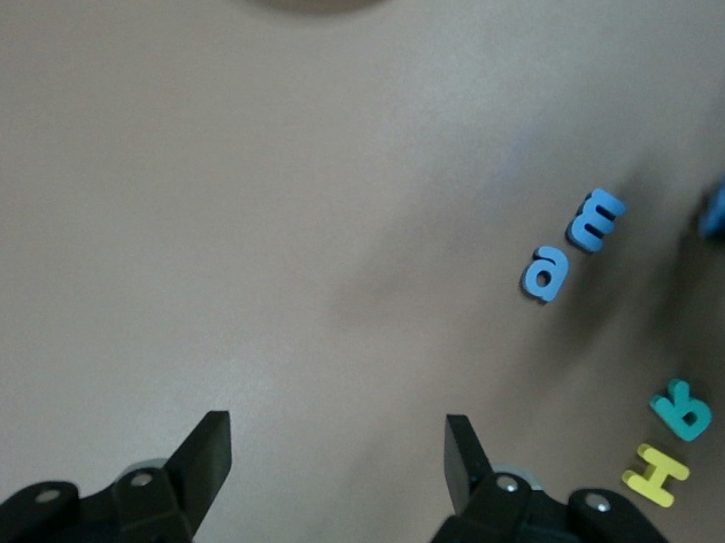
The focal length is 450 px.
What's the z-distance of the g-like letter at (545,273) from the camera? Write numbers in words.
twenty-nine centimetres
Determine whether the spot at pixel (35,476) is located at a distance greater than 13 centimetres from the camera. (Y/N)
Y
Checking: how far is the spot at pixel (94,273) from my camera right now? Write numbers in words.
thirty centimetres
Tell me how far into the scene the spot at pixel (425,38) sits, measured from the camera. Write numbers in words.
thirty centimetres
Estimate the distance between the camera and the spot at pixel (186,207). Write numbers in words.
thirty centimetres
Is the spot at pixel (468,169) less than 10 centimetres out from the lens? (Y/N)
N
